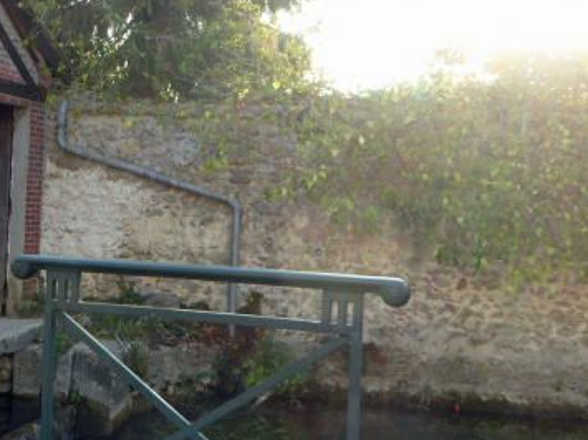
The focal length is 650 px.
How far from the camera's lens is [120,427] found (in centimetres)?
544

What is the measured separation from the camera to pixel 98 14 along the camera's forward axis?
9443 mm

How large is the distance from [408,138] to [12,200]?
13.5 ft

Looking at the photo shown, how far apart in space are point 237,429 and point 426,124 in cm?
303

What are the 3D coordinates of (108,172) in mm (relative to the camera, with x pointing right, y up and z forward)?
(-1938, 493, 6741)

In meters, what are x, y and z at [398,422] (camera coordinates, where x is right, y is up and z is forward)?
(0.88, -1.72, 5.61)

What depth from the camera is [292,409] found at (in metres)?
5.84

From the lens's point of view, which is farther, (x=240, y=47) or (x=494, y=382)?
(x=240, y=47)

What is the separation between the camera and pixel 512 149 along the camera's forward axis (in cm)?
554

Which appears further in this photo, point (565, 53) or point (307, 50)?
point (307, 50)

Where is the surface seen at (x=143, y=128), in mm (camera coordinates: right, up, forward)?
(-1548, 942, 6627)

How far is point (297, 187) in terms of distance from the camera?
618cm

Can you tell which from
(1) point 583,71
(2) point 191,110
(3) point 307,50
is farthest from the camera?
(3) point 307,50

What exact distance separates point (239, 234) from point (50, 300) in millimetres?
4438

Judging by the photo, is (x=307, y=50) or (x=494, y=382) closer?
(x=494, y=382)

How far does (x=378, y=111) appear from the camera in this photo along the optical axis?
19.5 ft

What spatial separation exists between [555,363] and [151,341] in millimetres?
3562

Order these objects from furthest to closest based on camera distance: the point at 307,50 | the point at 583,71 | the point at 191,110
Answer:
the point at 307,50 → the point at 191,110 → the point at 583,71

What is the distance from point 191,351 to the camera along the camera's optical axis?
232 inches

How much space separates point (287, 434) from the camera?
5269mm

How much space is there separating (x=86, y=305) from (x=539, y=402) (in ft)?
16.3

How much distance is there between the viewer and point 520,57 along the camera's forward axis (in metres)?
5.50

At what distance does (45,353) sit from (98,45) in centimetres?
815
